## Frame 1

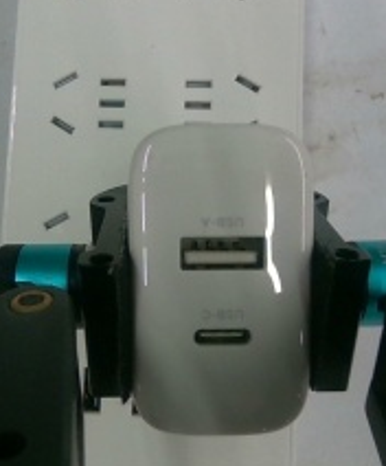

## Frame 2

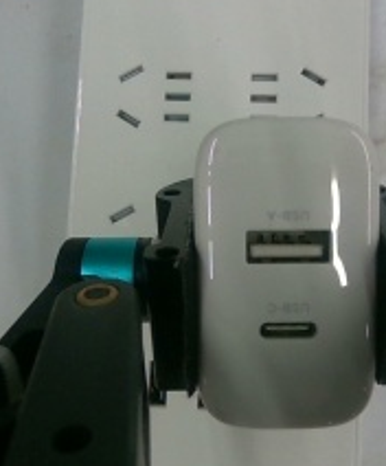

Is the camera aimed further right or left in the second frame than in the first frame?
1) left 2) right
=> 1
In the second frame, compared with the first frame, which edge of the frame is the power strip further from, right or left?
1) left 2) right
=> 1
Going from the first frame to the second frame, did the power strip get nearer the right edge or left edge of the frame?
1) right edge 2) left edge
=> 1
